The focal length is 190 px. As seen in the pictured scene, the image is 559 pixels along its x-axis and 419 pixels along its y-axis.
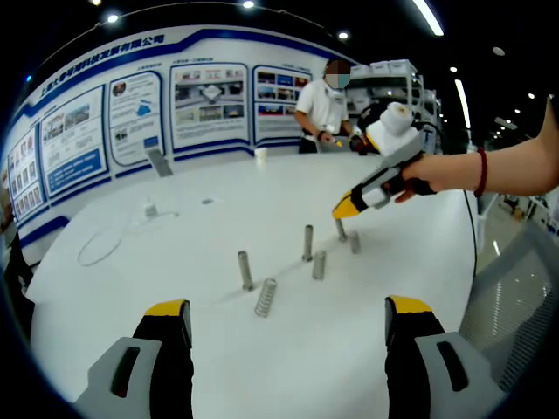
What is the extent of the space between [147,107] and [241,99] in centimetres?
114.9

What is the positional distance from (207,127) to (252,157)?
728mm

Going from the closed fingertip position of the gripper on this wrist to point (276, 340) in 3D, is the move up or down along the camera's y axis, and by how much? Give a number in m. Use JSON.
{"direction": "down", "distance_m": 0.072}

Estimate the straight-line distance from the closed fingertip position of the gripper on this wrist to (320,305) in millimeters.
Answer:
106

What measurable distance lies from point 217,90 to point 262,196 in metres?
1.96

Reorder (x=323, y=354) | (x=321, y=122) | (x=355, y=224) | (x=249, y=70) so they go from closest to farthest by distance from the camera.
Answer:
(x=323, y=354) < (x=355, y=224) < (x=321, y=122) < (x=249, y=70)

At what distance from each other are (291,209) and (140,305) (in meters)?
0.38

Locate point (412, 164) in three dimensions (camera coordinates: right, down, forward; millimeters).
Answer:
(171, -66, 198)

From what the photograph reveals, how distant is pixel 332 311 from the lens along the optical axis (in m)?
0.19

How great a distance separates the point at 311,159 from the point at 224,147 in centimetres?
138.3

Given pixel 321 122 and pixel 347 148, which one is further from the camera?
pixel 347 148

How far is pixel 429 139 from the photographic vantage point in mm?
2465

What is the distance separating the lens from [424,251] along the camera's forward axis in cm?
26.9

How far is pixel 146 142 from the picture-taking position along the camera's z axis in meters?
1.51

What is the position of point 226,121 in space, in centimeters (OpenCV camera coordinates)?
(-69.1, -110.6, 194.7)

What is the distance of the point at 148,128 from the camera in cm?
146.5

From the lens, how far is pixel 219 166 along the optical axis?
99.7cm

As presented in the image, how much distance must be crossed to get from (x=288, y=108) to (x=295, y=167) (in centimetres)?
188.6

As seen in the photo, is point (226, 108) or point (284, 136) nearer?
point (226, 108)

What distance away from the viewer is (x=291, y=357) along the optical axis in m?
0.14

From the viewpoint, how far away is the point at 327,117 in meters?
1.41

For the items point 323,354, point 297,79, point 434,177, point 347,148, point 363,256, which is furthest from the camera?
point 297,79

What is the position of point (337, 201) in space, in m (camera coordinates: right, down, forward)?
(0.145, -0.035, 0.488)

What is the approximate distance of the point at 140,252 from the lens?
0.918 feet

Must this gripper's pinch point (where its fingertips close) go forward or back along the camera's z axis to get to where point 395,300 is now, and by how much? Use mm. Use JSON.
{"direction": "back", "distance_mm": 30}

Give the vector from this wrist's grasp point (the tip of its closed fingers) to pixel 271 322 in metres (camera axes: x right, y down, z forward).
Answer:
(-0.018, 0.061, 0.064)

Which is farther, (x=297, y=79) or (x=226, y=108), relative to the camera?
(x=297, y=79)
